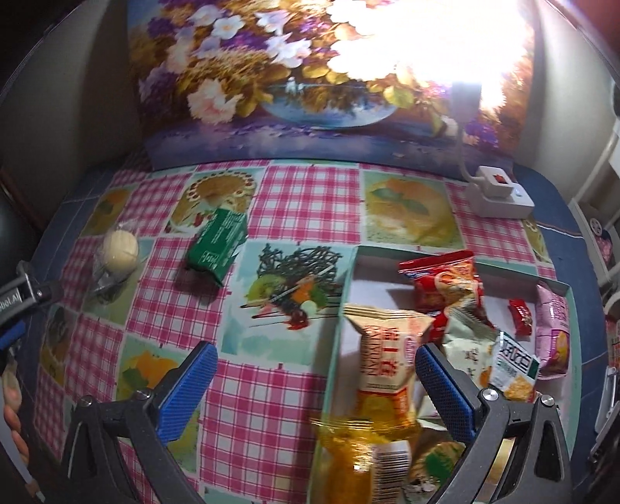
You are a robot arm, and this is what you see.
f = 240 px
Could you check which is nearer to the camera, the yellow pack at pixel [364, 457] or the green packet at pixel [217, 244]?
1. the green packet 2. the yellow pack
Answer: 2
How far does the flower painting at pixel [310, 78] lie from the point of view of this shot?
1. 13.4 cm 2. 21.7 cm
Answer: 2
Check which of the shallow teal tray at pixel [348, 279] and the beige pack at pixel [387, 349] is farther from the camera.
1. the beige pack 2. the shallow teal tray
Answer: 2
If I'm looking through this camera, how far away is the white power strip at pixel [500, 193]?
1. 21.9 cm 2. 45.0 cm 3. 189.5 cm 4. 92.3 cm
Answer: 1
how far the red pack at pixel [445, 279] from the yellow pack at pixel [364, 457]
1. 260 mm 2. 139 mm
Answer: 2
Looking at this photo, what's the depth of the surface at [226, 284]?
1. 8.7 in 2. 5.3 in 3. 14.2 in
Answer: 1
